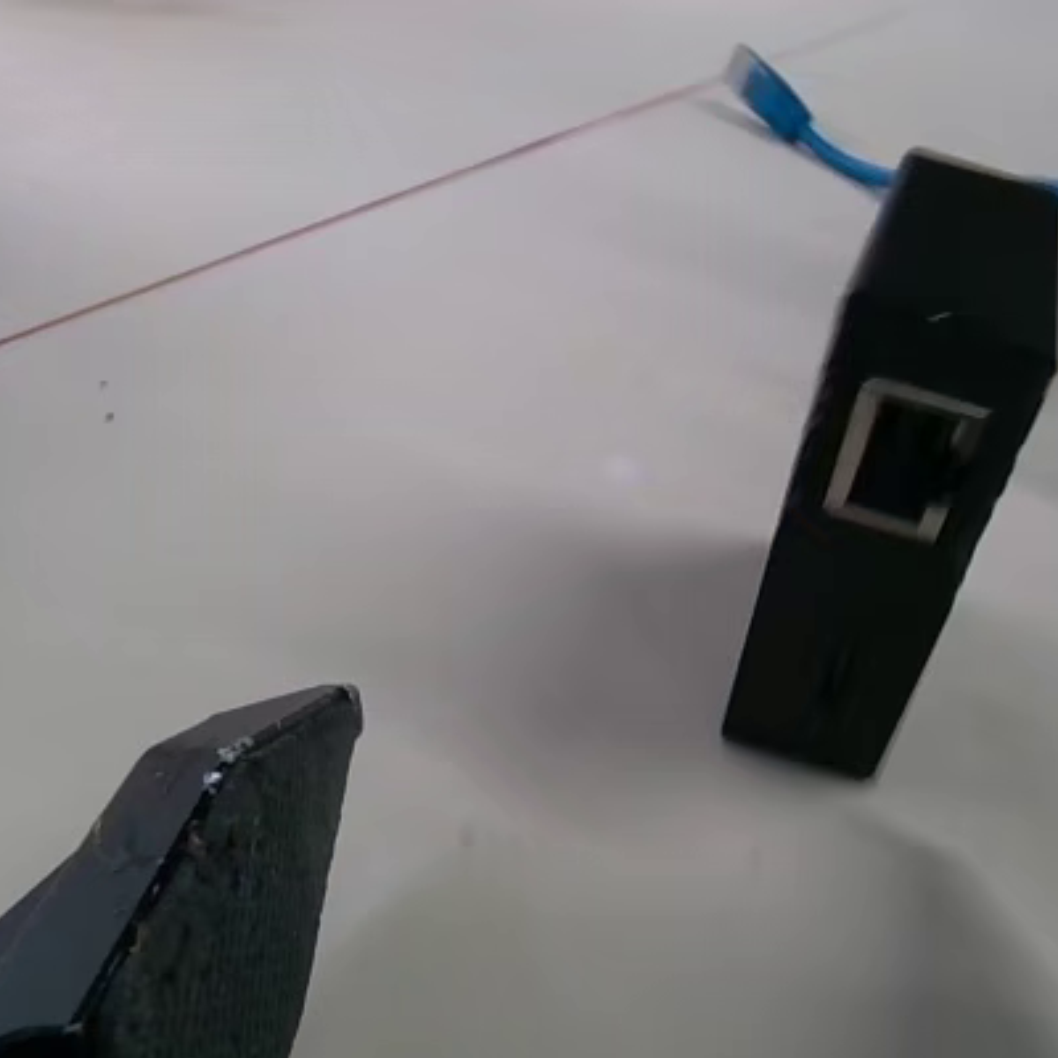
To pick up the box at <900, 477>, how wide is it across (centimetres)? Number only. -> 2.0
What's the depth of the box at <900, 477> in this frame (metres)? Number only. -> 0.103
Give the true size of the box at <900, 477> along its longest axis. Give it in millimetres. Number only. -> 73
